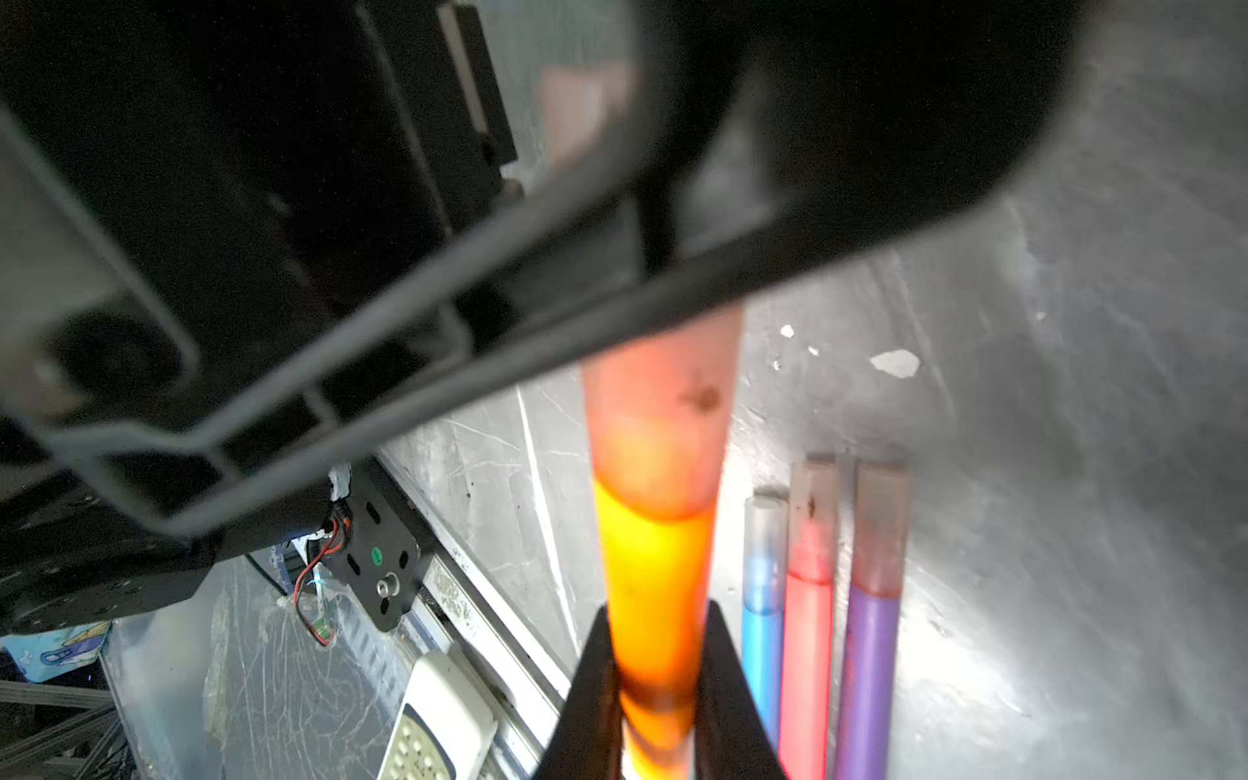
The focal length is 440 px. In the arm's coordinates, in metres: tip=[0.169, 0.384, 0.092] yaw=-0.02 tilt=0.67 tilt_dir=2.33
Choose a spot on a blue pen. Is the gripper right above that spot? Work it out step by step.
Blue pen: at (764, 510)
Going straight down, the gripper lands at: (746, 522)
Error right in the picture ≈ 0.007 m
Error up in the picture ≈ 0.005 m
Picture right, in the arm's axes = (cos(yaw), sin(yaw)) = (cos(-0.02), sin(-0.02)) = (1.000, -0.020)
Picture up, in the arm's axes = (-sin(yaw), cos(yaw)) = (0.020, 1.000)
Move = error right × picture right + error up × picture up = 0.007 × (1.000, -0.020) + 0.005 × (0.020, 1.000) = (0.007, 0.005) m
Target = tip + move = (0.169, 0.384) + (0.007, 0.005) = (0.176, 0.389) m
Distance to move = √(0.007² + 0.005²) = 0.009 m
Lined up (within 0.02 m)? 0.009 < 0.02, so yes
